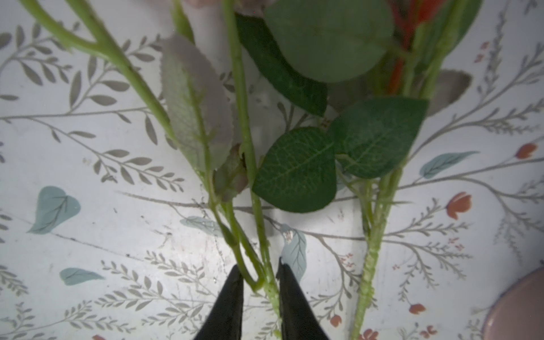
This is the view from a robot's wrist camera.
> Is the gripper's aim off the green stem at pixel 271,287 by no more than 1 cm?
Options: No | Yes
No
